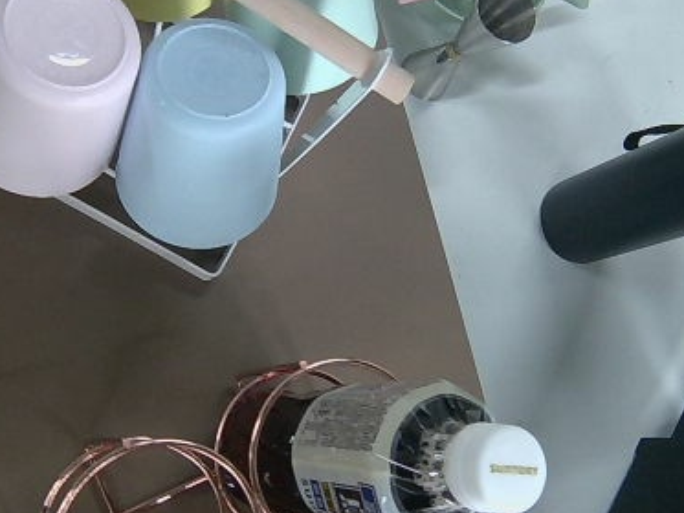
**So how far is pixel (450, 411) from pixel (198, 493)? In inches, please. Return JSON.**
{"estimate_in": 7.6}

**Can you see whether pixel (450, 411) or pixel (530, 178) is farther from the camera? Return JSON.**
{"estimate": "pixel (530, 178)"}

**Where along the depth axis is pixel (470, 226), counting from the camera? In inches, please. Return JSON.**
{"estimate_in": 26.6}

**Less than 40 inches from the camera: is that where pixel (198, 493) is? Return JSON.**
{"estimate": true}

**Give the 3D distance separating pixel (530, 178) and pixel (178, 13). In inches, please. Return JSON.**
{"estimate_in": 15.0}

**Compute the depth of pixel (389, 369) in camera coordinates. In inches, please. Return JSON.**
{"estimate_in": 20.2}

